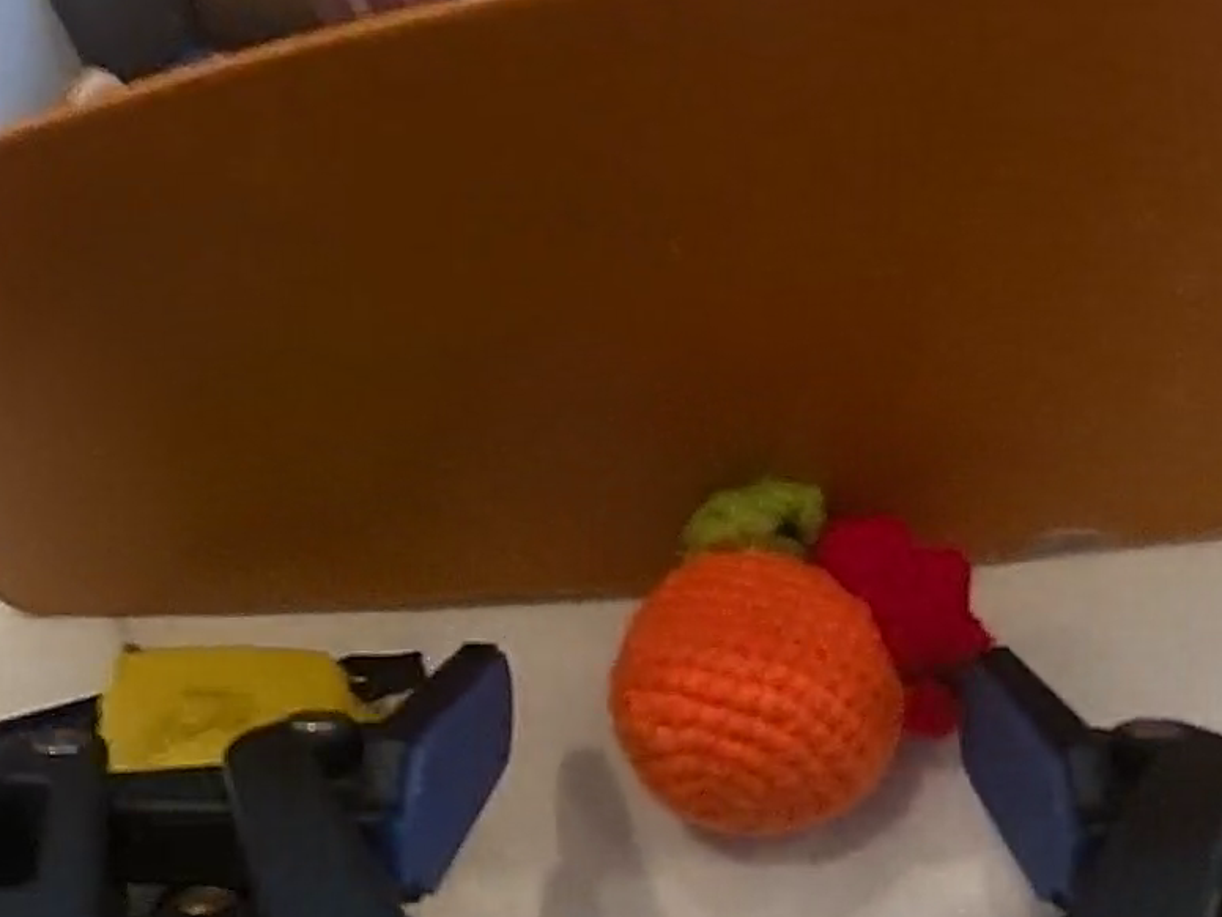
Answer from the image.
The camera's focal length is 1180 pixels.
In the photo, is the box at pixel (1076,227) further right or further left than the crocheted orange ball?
right
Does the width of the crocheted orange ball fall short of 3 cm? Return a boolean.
false
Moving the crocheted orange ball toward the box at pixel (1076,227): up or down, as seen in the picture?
up
